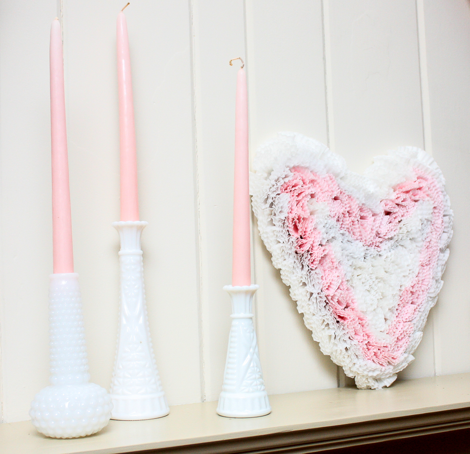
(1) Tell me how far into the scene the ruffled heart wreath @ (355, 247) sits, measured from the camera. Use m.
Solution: 1.031 metres
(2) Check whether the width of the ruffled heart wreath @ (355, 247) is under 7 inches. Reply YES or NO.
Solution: NO
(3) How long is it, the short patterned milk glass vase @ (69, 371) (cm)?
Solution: 16.9 centimetres
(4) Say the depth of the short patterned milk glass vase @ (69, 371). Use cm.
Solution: 80.2 centimetres
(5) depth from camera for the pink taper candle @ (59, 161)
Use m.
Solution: 0.827 metres
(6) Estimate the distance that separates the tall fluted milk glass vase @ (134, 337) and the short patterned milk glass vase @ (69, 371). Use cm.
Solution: 9.7 centimetres
